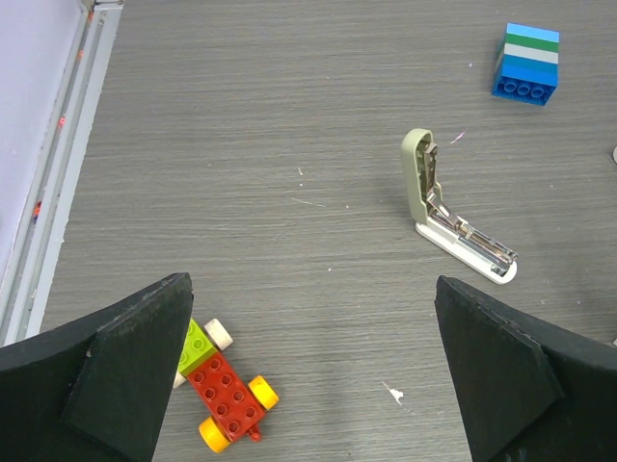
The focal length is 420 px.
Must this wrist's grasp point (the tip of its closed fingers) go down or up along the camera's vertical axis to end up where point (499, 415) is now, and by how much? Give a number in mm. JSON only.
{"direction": "down", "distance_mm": 25}

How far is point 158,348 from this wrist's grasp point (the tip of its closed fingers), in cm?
5.5

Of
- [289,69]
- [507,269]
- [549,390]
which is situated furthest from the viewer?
[289,69]

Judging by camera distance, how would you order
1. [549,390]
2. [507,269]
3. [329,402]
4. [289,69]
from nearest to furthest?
[549,390] → [329,402] → [507,269] → [289,69]

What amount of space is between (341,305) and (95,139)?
1.118 ft

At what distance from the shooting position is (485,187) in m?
0.442

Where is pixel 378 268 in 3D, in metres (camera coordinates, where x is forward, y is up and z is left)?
(0.404, -0.036, -0.068)

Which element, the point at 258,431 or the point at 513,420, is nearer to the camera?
the point at 513,420

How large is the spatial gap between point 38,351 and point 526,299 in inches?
15.88

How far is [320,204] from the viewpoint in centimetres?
43.7

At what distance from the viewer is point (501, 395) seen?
0.311 ft

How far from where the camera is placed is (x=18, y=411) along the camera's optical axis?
0.065 m

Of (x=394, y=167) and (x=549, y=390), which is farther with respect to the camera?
(x=394, y=167)

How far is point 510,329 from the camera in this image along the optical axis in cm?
9.2

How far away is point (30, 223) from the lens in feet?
1.532

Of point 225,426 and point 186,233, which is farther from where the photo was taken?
point 186,233

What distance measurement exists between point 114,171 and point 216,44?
0.219 meters

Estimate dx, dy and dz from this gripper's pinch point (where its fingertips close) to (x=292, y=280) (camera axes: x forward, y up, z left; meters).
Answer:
(0.251, -0.029, 0.016)

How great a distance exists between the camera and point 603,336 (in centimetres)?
36.9

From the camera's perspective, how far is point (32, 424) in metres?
0.068

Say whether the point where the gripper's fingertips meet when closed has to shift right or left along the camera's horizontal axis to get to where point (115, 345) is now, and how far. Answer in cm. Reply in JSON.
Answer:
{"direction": "left", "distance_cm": 4.5}

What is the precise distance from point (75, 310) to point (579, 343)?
417 millimetres

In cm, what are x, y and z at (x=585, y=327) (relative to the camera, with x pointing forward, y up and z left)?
(37.3, -8.9, -25.6)

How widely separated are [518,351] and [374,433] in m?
0.291

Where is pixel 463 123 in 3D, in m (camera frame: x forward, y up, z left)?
(0.481, 0.126, -0.181)

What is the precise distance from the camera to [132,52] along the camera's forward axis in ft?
1.788

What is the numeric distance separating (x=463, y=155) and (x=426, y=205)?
12.0 cm
